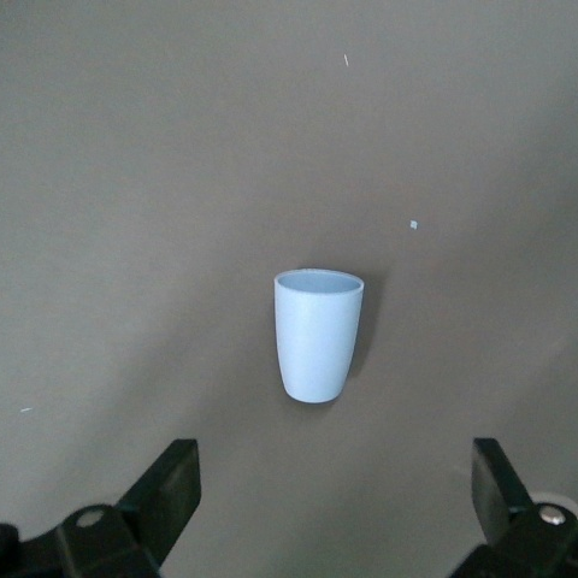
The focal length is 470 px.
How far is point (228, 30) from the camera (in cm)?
40.1
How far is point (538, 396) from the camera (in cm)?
49.3
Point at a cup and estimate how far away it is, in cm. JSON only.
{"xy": [316, 334], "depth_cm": 40.2}
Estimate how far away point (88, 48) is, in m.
0.393
